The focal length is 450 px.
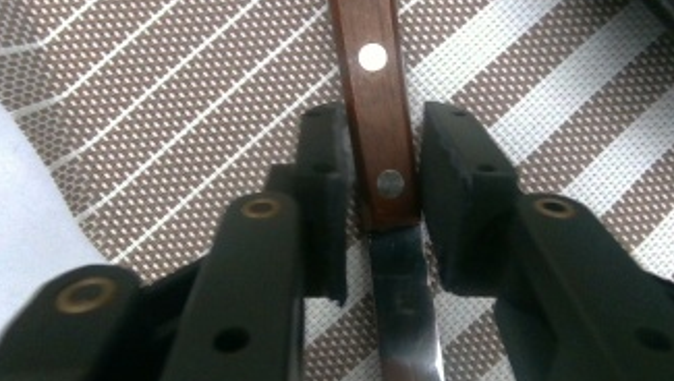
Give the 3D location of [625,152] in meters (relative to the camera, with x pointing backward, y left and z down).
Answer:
(-0.106, -0.070, -0.009)

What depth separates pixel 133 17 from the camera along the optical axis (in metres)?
0.108

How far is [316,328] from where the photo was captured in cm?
10.8

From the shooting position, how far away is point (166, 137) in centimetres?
10.8

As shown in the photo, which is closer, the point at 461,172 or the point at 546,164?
the point at 461,172

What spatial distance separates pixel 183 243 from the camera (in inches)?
4.27

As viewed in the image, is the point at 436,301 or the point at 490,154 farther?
the point at 436,301

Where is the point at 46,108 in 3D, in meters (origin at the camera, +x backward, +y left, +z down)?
(-0.104, 0.066, -0.019)

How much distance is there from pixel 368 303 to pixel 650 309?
0.213ft

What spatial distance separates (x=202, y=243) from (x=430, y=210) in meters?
0.055

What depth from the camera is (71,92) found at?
4.24 inches

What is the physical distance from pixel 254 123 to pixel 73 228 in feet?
0.165

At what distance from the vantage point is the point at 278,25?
4.22 inches

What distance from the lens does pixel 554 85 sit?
10.6cm

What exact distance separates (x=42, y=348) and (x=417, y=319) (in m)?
0.066

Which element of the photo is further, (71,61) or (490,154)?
(71,61)

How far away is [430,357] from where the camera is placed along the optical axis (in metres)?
0.093

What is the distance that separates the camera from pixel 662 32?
0.106 m

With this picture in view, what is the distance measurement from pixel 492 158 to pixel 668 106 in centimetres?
6.5

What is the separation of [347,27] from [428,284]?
0.055m

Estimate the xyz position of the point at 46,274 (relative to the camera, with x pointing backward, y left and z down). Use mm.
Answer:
(-110, 70, 20)
